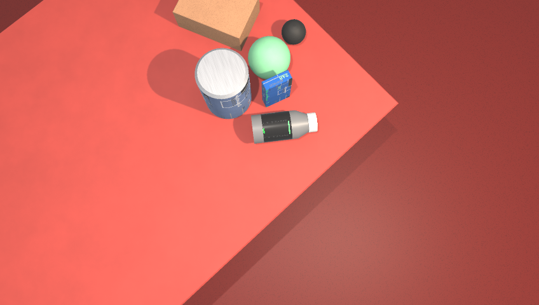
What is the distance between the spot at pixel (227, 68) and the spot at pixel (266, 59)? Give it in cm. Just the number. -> 7.9
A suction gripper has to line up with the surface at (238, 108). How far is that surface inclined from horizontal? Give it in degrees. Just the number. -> 90
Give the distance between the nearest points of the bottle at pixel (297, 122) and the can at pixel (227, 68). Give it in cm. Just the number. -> 1.5
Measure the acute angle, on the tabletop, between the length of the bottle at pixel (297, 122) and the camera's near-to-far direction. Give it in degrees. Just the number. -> 82
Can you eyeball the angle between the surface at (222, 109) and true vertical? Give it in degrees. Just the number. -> 0
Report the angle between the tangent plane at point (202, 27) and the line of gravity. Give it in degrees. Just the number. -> 0
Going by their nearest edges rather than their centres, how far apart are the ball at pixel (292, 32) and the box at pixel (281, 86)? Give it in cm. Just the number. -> 7.1
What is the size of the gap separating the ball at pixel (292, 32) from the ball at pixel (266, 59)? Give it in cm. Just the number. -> 1.3
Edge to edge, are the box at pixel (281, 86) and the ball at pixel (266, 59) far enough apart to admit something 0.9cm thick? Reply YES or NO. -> YES
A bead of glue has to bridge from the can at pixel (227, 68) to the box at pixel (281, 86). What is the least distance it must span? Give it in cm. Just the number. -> 1.7
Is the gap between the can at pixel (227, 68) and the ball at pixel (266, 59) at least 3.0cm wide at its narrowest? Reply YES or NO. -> NO
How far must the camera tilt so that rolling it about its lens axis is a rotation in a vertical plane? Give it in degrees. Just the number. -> 79
